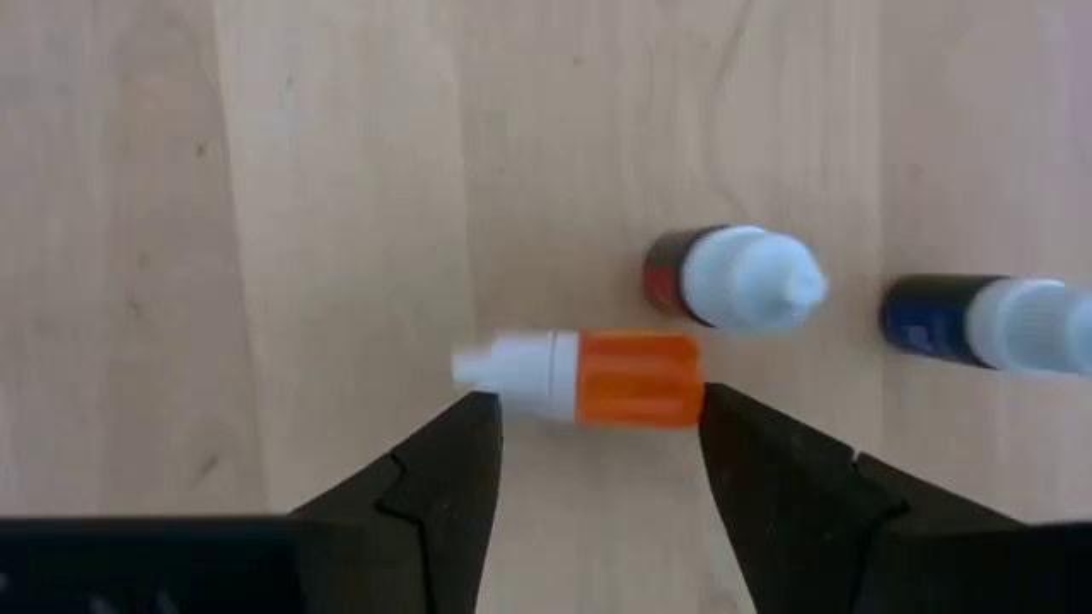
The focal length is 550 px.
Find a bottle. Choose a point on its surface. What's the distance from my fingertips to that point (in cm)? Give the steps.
Where the fingertips would meet: pixel (603, 404), depth ≈ 10.9 cm
Bottle: pixel (601, 376), depth ≈ 9.4 cm
Forward = object depth − fingertip depth = 9.4 − 10.9 = -1.5 cm
Right of the fingertips ≈ -0.2 cm
Down from the fingertips ≈ -0.7 cm
Total distance = √(forward² + right² + down²) = √((-1.5)² + (-0.2)² + (-0.7)²) = 1.7 cm
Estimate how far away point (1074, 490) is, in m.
0.129
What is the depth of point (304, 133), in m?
0.107
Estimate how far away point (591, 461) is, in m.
0.119
